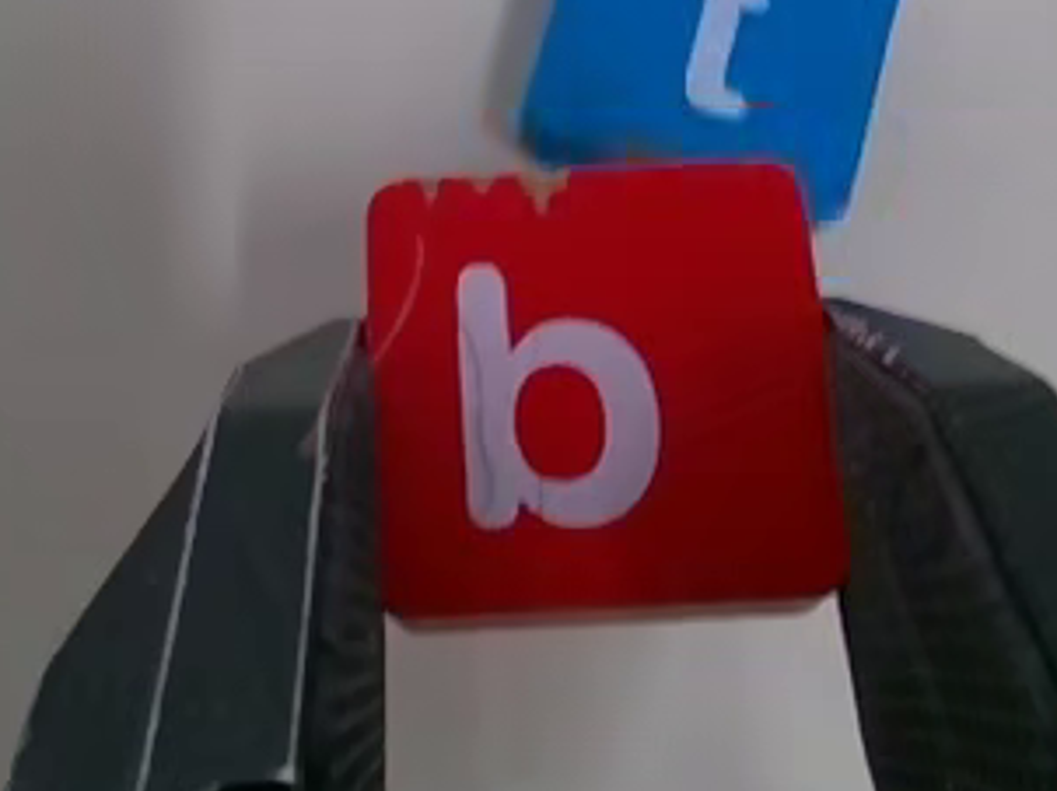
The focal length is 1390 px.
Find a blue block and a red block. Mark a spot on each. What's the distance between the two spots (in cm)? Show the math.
Blue block: pixel (719, 29), depth ≈ 13.2 cm
Red block: pixel (603, 397), depth ≈ 9.4 cm
Gap across the image ≈ 3.5 cm
Depth gap = 13.2 - 9.4 = 3.8 cm
Total distance = √(gap across the image² + depth gap²) = √(3.5² + 3.8²) = 5.2 cm
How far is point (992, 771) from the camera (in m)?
0.07
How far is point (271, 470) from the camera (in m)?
0.08
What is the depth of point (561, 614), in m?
0.09
